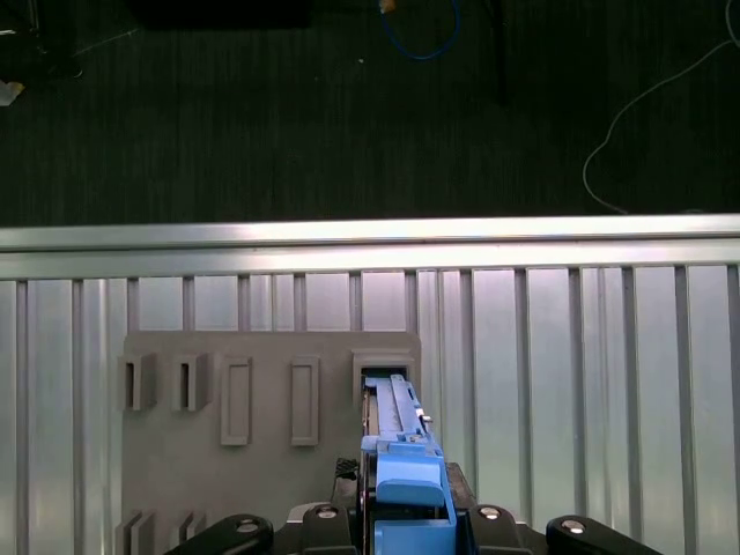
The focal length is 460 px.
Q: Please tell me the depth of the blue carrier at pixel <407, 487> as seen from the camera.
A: ~11.2 centimeters
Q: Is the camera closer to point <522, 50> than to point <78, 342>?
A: no
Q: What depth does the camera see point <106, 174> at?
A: ~112.6 centimeters
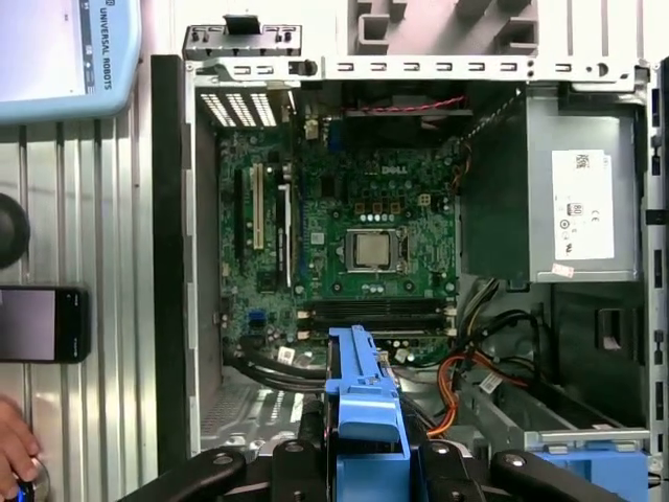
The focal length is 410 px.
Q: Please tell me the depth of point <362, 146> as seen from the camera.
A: ~37.7 centimeters
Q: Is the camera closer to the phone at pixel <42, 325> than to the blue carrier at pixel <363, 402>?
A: no
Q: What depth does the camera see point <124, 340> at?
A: ~44.1 centimeters
